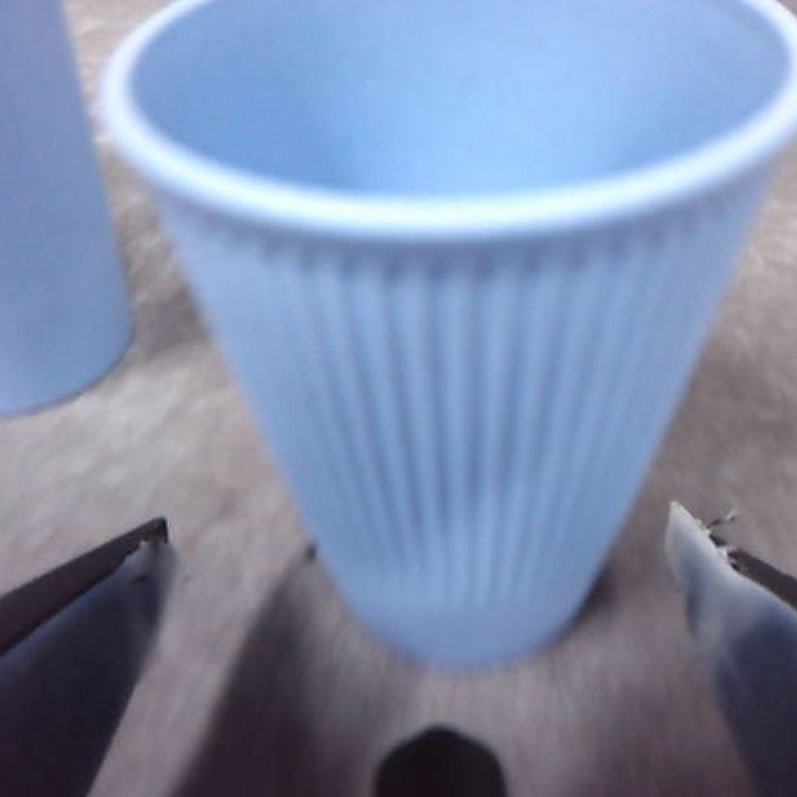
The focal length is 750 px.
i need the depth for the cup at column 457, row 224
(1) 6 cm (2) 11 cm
1
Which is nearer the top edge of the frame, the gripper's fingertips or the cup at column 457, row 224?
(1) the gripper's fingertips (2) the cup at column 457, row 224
2
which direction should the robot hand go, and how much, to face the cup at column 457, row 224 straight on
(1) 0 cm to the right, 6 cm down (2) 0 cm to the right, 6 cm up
2
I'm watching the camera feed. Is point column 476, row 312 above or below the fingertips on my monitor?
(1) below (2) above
2
